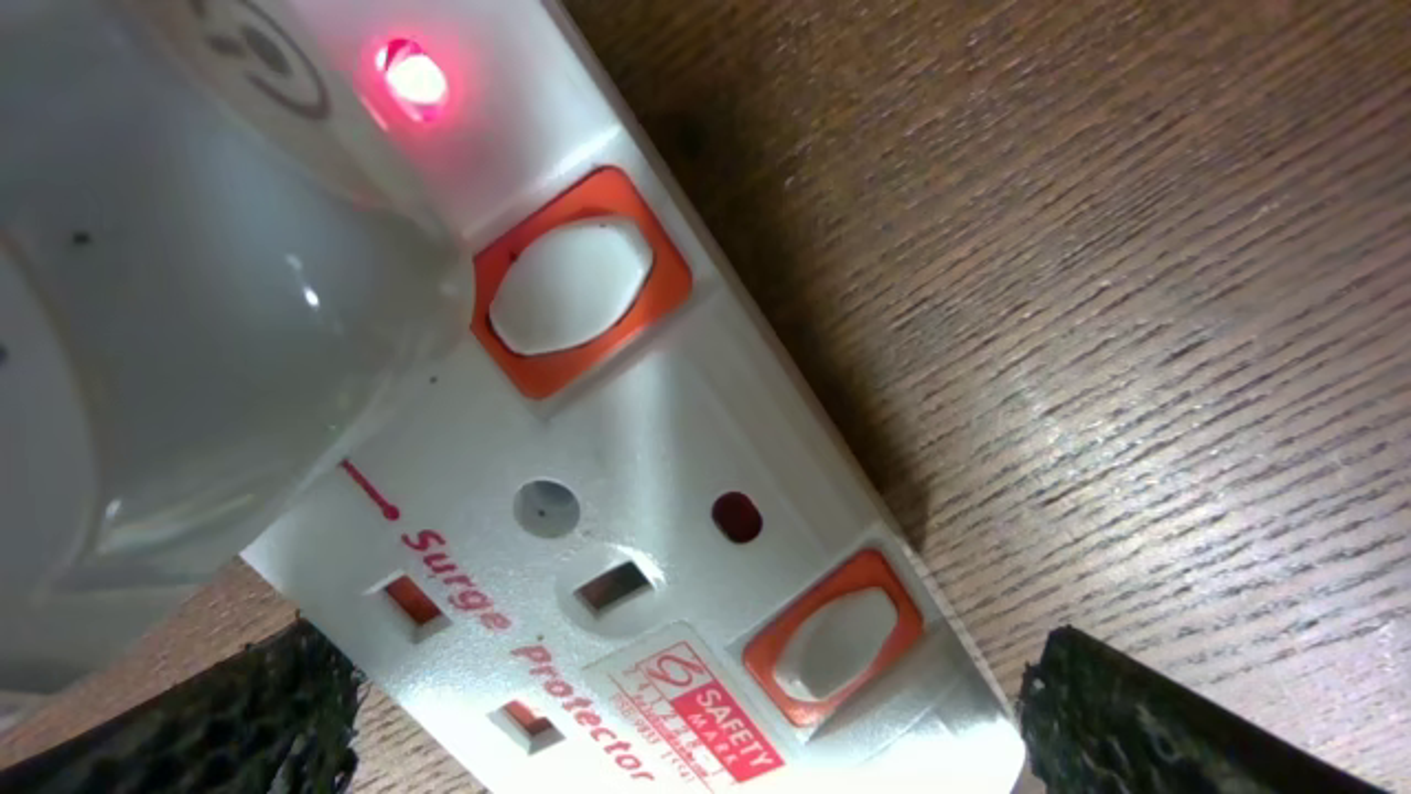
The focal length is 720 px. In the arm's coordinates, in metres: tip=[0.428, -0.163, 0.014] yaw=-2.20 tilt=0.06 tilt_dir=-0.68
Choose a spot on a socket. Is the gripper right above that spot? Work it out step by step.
Socket: pixel (618, 530)
Where the gripper would land: (697, 657)
Gap right in the picture ≈ -0.009 m
Gap up in the picture ≈ 0.024 m
Picture right, in the arm's axes = (cos(yaw), sin(yaw)) = (cos(-2.20), sin(-2.20)) = (-0.589, -0.808)
Picture up, in the arm's axes = (-sin(yaw), cos(yaw)) = (0.808, -0.589)
Move = gap right × picture right + gap up × picture up = -0.009 × (-0.589, -0.808) + 0.024 × (0.808, -0.589) = (0.025, -0.007) m
New position = tip + move = (0.428, -0.163) + (0.025, -0.007) = (0.453, -0.170) m
Distance to move = √(0.025² + (-0.007)²) = 0.026 m
Lined up (within 0.02 m)? 0.026 ≥ 0.02, so no
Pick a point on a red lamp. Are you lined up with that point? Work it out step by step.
Red lamp: pixel (408, 80)
Where the gripper would land: (697, 657)
Gap right in the picture ≈ -0.028 m
Gap up in the picture ≈ 0.070 m
Picture right, in the arm's axes = (cos(yaw), sin(yaw)) = (cos(-2.20), sin(-2.20)) = (-0.589, -0.808)
Picture up, in the arm's axes = (-sin(yaw), cos(yaw)) = (0.808, -0.589)
Move = gap right × picture right + gap up × picture up = -0.028 × (-0.589, -0.808) + 0.070 × (0.808, -0.589) = (0.073, -0.019) m
New position = tip + move = (0.428, -0.163) + (0.073, -0.019) = (0.501, -0.182) m
Distance to move = √(0.073² + (-0.019)²) = 0.075 m
Lined up (within 0.02 m)? 0.075 ≥ 0.02, so no
